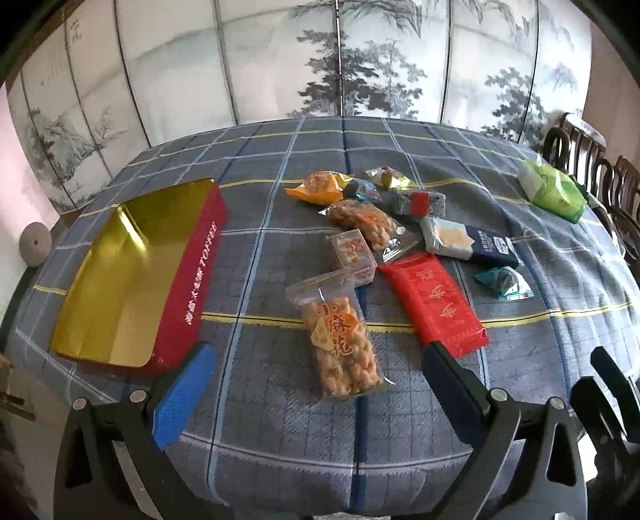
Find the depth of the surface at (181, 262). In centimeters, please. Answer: Roughly 17.6 centimeters from the viewpoint.
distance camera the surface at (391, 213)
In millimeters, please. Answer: That's 280 millimeters.
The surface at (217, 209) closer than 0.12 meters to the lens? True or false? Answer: False.
